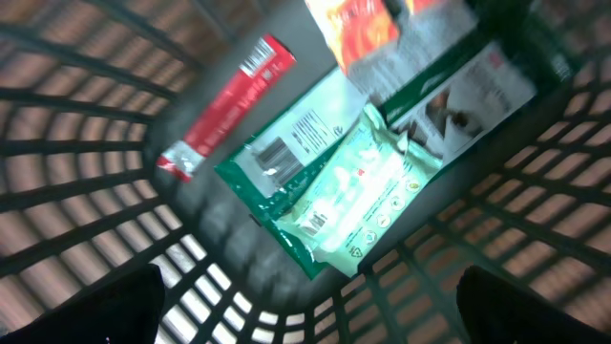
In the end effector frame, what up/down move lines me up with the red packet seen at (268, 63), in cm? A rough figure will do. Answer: up by 4
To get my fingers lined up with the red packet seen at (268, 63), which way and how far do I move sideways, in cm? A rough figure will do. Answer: left by 3
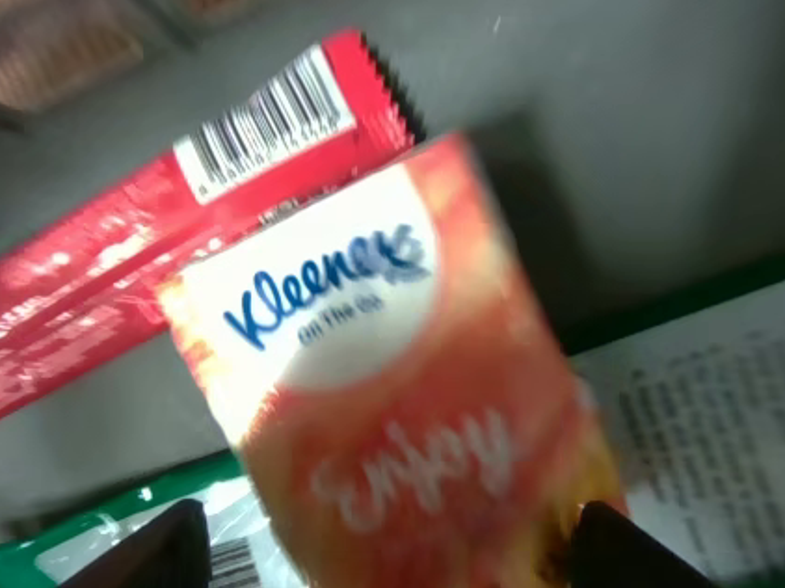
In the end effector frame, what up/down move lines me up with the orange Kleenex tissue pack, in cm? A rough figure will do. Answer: up by 2
